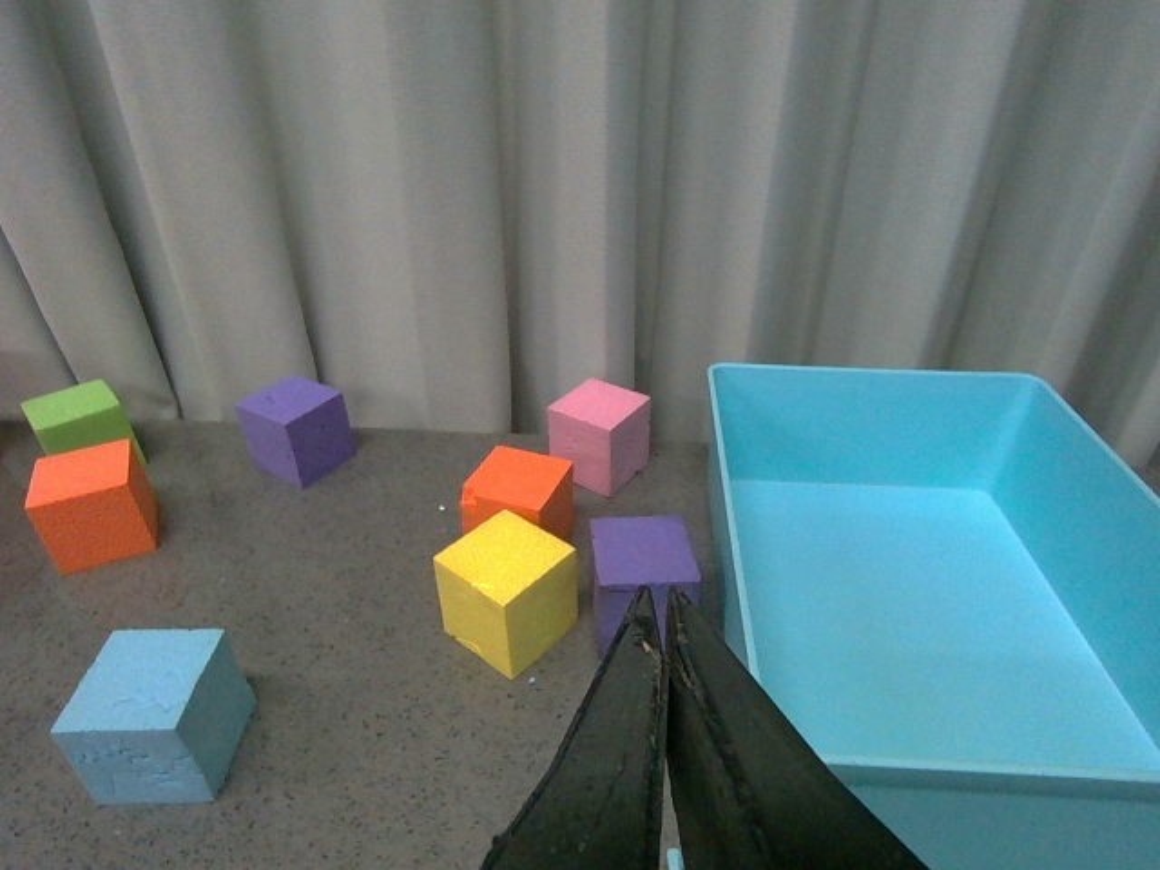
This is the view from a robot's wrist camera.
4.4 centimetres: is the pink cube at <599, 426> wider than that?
Yes
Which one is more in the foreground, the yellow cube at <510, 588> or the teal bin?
The yellow cube
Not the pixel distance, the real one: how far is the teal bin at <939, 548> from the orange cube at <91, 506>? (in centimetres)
59.0 centimetres
